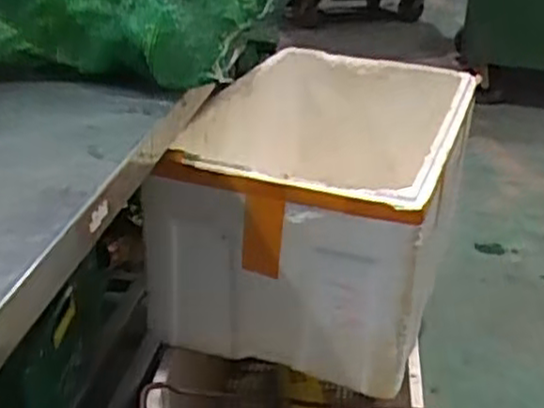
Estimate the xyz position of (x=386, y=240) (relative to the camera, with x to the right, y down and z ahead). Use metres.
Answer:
(0.159, 0.050, 0.997)

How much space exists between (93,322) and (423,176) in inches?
36.59

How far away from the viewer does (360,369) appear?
1130 millimetres

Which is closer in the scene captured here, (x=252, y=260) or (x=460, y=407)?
(x=252, y=260)

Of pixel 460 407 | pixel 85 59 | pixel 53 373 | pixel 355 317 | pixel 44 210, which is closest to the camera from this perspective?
pixel 44 210

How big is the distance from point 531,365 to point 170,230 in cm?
112.3

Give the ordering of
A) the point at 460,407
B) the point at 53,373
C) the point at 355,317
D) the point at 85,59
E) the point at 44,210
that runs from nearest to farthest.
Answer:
the point at 44,210, the point at 85,59, the point at 355,317, the point at 53,373, the point at 460,407

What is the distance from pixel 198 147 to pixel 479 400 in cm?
97.6

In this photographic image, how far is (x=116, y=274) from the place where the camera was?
1.64m

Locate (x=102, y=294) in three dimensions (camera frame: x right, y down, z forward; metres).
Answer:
(-0.376, 0.202, 1.636)

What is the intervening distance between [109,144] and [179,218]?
1.068ft

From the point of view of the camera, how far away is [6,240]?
633 millimetres

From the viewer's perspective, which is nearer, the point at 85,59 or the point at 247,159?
the point at 85,59

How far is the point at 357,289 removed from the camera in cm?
103.8

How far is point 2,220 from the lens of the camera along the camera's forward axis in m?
0.66

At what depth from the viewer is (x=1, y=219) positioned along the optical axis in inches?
25.82

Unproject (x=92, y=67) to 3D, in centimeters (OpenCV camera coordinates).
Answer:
(-23.4, -17.9, 96.2)

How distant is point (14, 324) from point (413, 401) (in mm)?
634

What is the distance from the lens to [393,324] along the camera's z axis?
41.57 inches

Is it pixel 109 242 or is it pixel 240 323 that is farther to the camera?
pixel 109 242

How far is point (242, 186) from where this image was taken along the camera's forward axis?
1031 mm

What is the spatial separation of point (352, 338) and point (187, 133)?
0.40m

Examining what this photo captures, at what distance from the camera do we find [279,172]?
6.168 feet
